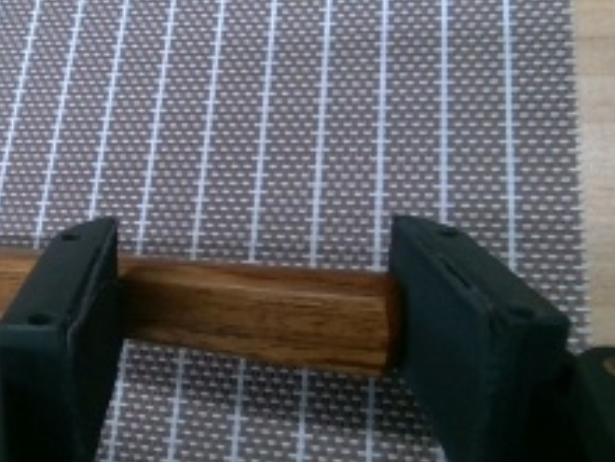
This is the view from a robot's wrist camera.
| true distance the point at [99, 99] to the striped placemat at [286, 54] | 0.047m. |
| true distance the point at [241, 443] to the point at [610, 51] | 0.110m. |
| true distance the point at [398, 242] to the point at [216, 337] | 0.031m. |
